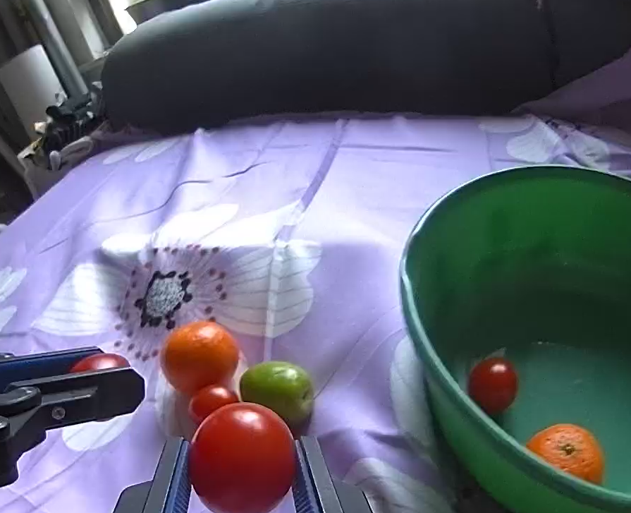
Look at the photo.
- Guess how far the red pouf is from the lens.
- I'd need a view that shows the red pouf, and this one doesn't.
- Does this frame include the green fruit?
- Yes
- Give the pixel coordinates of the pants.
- This photo doesn't show any pants.
- What is the depth value of the point at (405, 415)?
- 18 centimetres
- At which pixel can you see a green bowl, and how far away, in centimeters?
- (561, 175), 23 centimetres
- Find the distance between the point at (57, 257) and the point at (225, 473).
- 42 centimetres
